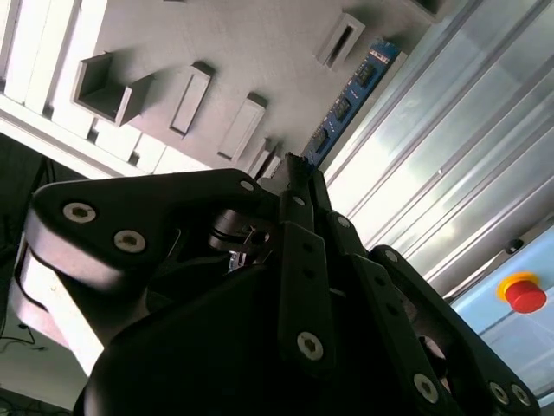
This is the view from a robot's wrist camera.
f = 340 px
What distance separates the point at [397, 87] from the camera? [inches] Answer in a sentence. The camera sees the point at [397, 87] at a depth of 10.6 inches.
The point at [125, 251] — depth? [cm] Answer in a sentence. The point at [125, 251] sits 7.1 centimeters from the camera.
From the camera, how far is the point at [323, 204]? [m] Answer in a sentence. Relative to the camera, the point at [323, 204] sits at a depth of 0.143 meters.
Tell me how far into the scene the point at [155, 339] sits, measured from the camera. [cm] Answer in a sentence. From the lens, the point at [155, 339] is about 6.1 centimeters away.
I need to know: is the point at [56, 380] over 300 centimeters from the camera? No.
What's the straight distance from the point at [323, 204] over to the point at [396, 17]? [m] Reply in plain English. Straight-line distance, the point at [323, 204] to the point at [396, 17]: 0.175 meters.
